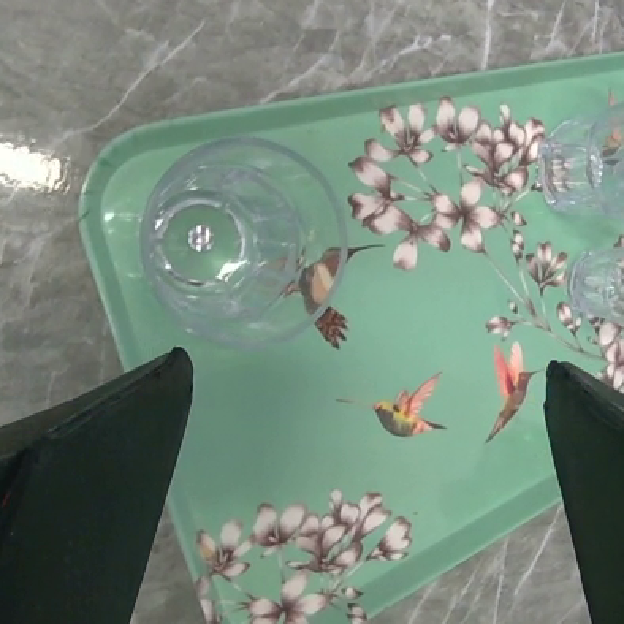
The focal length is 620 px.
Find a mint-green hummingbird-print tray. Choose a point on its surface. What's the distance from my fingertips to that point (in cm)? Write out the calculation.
Where the fingertips would meet: at (365, 372), depth ≈ 14.9 cm
Mint-green hummingbird-print tray: at (314, 515), depth ≈ 37.0 cm
Ahead = object depth - fingertip depth = 37.0 - 14.9 = 22.1 cm
Right of the fingertips ≈ -4.0 cm
Down from the fingertips ≈ 11.2 cm
Total distance = √(ahead² + right² + down²) = √(22.1² + (-4.0)² + 11.2²) = 25.1 cm
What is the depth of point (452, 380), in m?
0.41
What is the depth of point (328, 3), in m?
0.35
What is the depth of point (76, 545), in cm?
9.7
